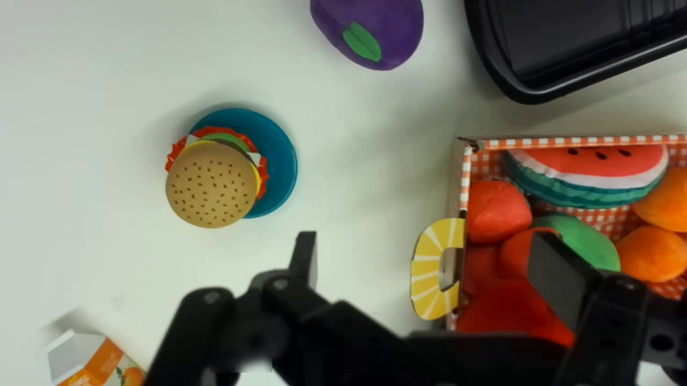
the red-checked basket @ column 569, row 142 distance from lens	0.258 m.
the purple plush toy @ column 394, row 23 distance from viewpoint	0.258 m.
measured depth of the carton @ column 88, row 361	0.396 m.
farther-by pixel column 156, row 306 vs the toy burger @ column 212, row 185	0.116 m.
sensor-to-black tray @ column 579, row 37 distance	0.325 m.
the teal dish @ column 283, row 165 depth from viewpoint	0.350 m.
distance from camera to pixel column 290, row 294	0.111 m.
